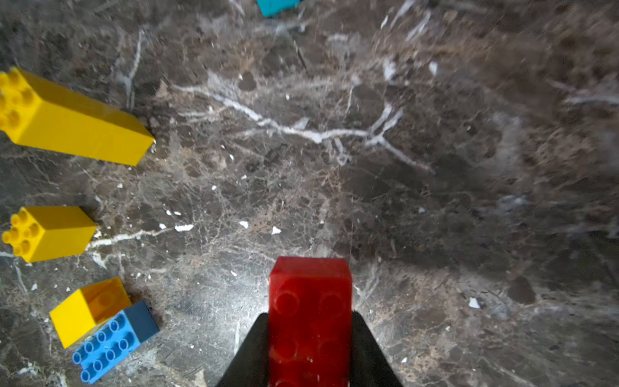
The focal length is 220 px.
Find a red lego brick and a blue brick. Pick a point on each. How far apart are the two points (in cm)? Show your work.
Red lego brick: at (310, 284), depth ≈ 8.1 cm
Blue brick: at (132, 327), depth ≈ 18.1 cm
Gap across the image ≈ 16.3 cm
Depth gap = 18.1 - 8.1 = 10.0 cm
Total distance = √(gap across the image² + depth gap²) = √(16.3² + 10.0²) = 19.1 cm
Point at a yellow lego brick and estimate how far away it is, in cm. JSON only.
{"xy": [50, 233], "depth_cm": 18.0}
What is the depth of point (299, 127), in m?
0.176
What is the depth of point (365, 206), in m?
0.165
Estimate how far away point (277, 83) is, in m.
0.181
